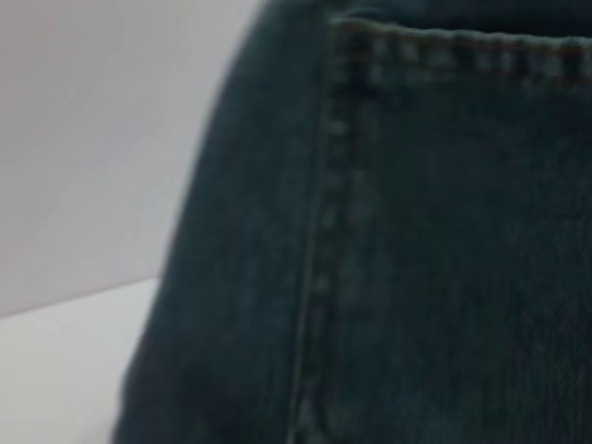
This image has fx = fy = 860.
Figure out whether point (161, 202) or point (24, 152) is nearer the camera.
point (24, 152)
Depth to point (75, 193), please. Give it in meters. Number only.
0.435
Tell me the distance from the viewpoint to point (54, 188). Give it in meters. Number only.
0.424
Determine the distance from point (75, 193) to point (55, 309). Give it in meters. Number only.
0.059
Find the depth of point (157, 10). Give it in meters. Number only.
0.438
